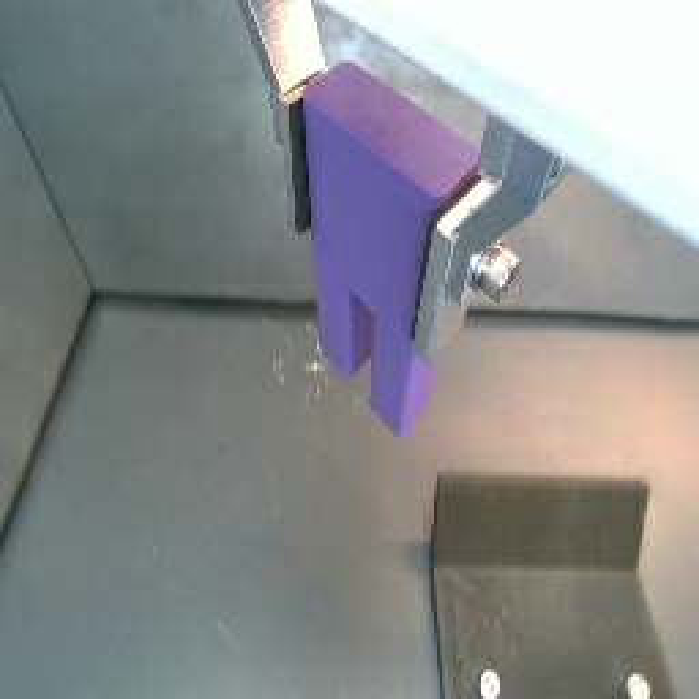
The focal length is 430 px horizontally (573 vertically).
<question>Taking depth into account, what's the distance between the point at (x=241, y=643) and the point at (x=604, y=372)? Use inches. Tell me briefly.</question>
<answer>It comes to 11.3 in.</answer>
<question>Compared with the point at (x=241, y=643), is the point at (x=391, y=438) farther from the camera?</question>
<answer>yes</answer>
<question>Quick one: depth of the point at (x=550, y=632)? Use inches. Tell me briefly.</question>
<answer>Looks like 9.0 in.</answer>
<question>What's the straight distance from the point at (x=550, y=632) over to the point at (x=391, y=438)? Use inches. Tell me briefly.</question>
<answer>Approximately 4.8 in.</answer>
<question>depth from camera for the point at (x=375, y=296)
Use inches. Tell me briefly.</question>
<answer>It's roughly 6.2 in from the lens.</answer>
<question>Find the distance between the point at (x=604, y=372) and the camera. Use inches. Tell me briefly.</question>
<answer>Estimated at 12.5 in.</answer>
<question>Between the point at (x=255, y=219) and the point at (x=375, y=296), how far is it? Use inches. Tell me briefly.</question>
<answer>Approximately 7.5 in.</answer>
